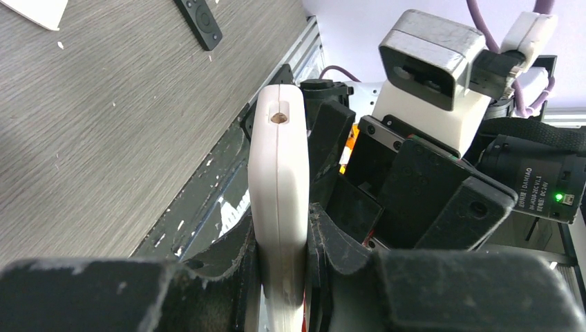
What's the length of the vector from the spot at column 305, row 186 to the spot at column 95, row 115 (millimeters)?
273 millimeters
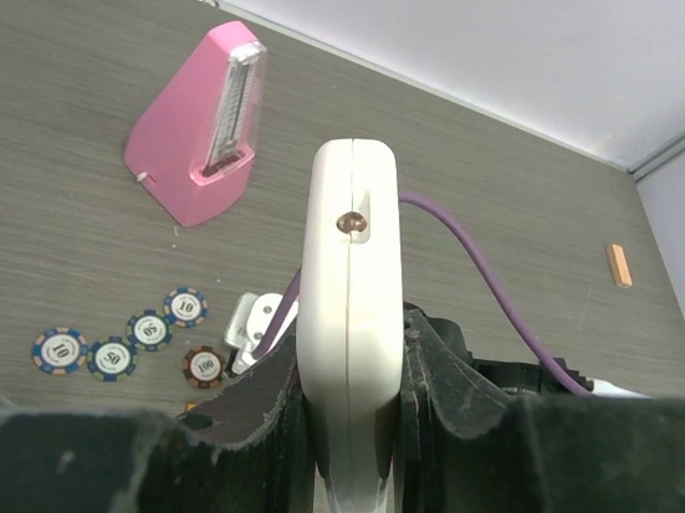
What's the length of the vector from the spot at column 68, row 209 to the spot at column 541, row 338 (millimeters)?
591 millimeters
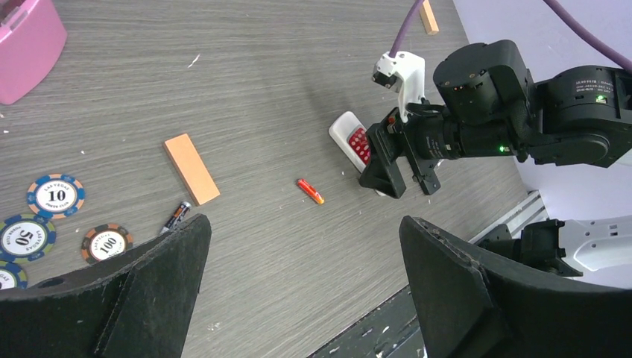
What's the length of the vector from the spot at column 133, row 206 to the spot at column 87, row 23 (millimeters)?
196 millimeters
